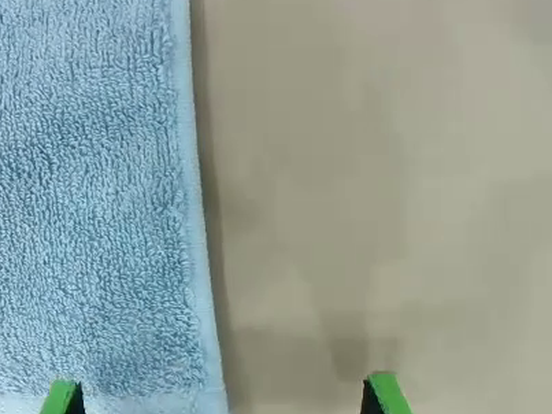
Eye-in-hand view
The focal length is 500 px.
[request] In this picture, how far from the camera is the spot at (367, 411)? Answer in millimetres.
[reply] 126
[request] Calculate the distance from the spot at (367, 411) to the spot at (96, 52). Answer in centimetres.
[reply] 12.2
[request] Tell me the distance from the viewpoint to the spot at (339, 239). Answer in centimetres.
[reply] 14.1
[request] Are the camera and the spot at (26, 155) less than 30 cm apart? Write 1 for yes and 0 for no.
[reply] 1
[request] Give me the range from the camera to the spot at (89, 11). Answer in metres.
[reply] 0.122
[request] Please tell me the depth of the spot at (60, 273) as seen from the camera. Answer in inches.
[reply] 5.5
